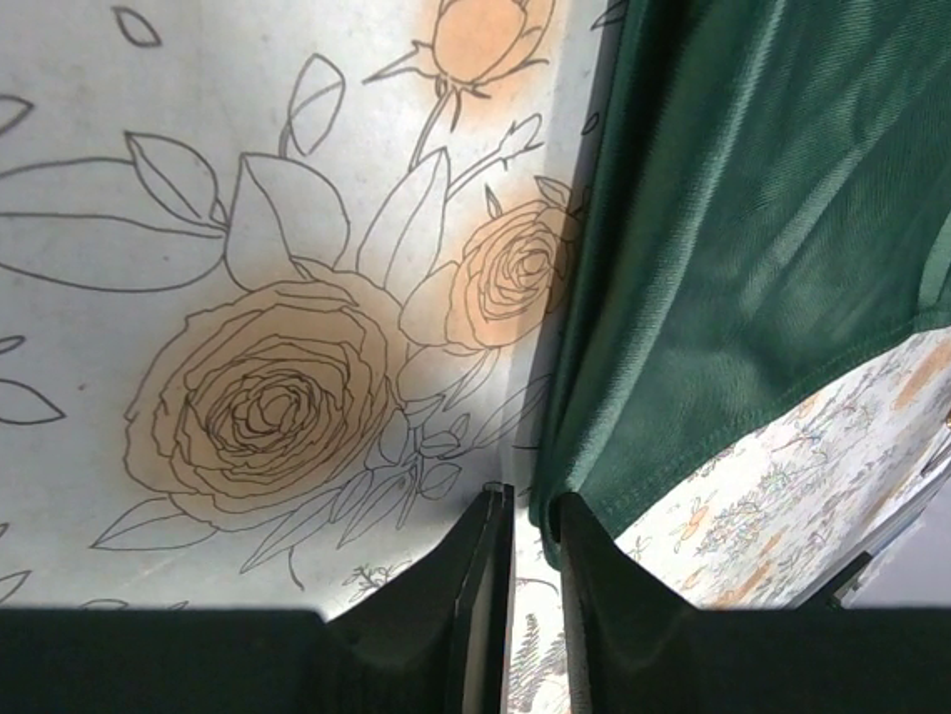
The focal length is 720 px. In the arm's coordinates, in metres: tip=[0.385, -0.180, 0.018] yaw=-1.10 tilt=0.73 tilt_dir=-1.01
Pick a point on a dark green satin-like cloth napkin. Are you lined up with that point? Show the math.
Dark green satin-like cloth napkin: at (831, 129)
Where the gripper would land if lowered straight down: (514, 482)
Offset right in the picture ≈ 0.081 m
Offset up in the picture ≈ 0.054 m
Picture right, in the arm's axes = (cos(yaw), sin(yaw)) = (cos(-1.10), sin(-1.10)) = (0.454, -0.891)
Picture up, in the arm's axes = (-sin(yaw), cos(yaw)) = (0.891, 0.454)
Move = offset right × picture right + offset up × picture up = 0.081 × (0.454, -0.891) + 0.054 × (0.891, 0.454) = (0.085, -0.048) m
New position = tip + move = (0.385, -0.180) + (0.085, -0.048) = (0.470, -0.228) m
Length of the move = √(0.085² + (-0.048)²) = 0.098 m
Lined up (within 0.02 m)? 0.098 ≥ 0.02, so no
